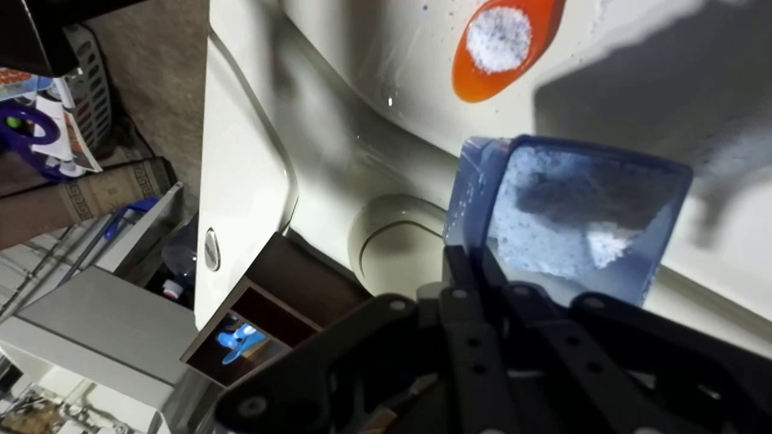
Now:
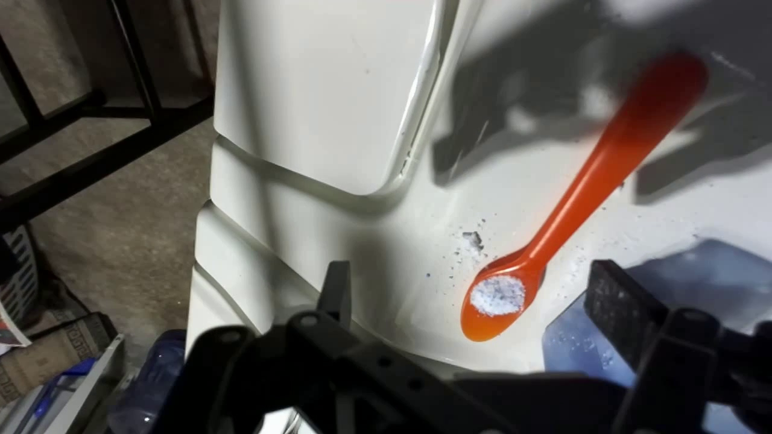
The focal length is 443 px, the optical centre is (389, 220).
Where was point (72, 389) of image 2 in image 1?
[134, 223]
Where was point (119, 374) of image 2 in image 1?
[177, 220]
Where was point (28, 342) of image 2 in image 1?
[99, 169]
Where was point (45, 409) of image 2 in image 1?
[113, 235]
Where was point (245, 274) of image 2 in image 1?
[250, 33]
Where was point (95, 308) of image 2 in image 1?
[159, 153]
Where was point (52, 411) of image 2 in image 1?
[118, 238]
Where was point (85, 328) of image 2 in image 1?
[150, 169]
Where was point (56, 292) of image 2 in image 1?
[126, 129]
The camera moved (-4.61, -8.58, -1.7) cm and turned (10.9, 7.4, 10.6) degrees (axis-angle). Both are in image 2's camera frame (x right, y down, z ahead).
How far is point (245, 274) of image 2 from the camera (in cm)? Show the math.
Same point in image 1: (250, 33)
Lens distortion: small
Corrected for the turn = (250, 33) rotated by (-10.9, -7.4, -10.6) degrees = (169, 152)
Parallax in y = 152 - 274 = -122 px
Pixels from centre = 152 - 220 = -68 px
Depth = (focal length * move down - pixels from centre * move ahead) / parallax = (443 * (-8.58) - (-68) * (-1.7)) / (-122) = (-3800.94 - 115.6) / (-122) = -3916.54 / (-122) = 32.1 cm
